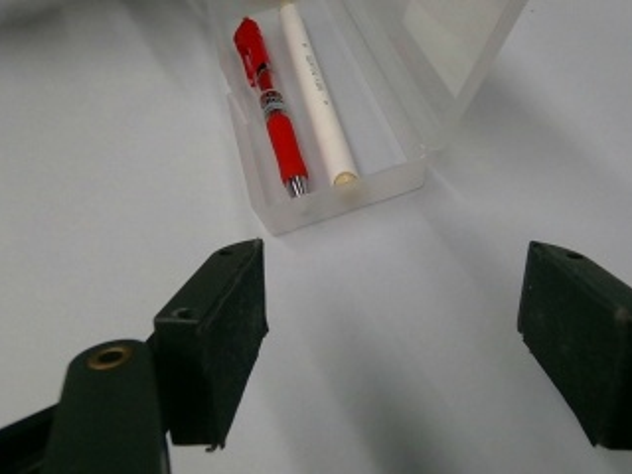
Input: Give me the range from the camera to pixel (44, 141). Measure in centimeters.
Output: 24.4
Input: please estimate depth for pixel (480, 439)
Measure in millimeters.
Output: 126
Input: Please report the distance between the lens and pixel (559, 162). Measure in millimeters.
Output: 171
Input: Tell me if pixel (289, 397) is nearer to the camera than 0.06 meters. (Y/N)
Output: N
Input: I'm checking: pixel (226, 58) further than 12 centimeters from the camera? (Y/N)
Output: Y
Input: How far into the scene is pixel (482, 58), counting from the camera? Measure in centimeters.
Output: 13.5
